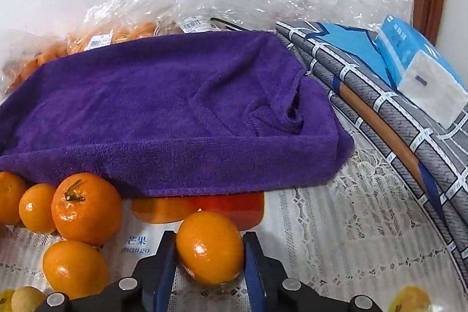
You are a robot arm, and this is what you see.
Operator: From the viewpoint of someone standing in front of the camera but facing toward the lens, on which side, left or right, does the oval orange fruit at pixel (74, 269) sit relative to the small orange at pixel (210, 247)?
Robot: right
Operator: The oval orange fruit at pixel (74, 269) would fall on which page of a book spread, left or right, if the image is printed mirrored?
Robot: right
